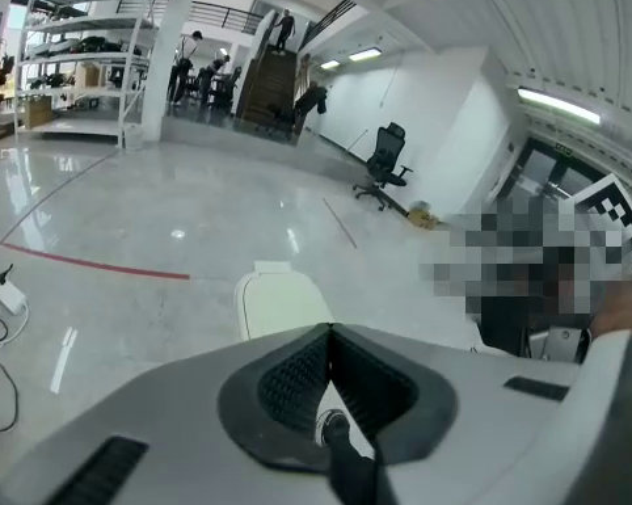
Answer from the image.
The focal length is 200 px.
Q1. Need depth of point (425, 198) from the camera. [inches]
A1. 104.8 in

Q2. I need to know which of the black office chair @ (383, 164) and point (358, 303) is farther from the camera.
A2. The black office chair @ (383, 164)

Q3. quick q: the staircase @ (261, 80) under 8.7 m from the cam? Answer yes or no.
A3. Yes

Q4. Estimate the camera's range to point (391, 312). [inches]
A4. 44.1 in

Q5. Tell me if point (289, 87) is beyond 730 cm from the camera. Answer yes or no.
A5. No

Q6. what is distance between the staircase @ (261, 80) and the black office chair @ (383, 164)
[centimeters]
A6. 453.0 cm

